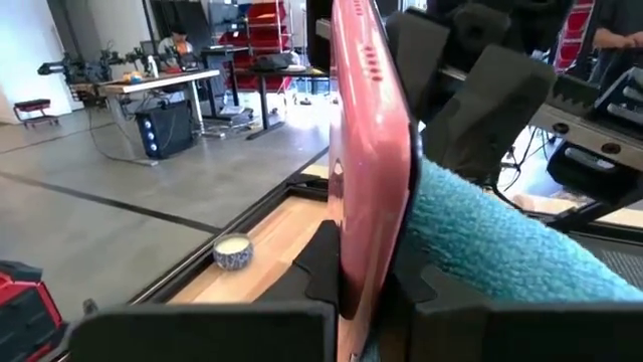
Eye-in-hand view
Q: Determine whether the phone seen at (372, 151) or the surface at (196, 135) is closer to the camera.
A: the phone seen at (372, 151)
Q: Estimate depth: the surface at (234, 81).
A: about 4.79 m
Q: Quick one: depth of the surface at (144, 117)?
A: about 3.39 m
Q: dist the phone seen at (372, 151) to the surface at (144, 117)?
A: about 3.90 m
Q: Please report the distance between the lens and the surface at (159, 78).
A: about 3.41 m
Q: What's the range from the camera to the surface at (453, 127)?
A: about 0.14 m
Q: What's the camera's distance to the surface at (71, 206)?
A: about 2.68 m
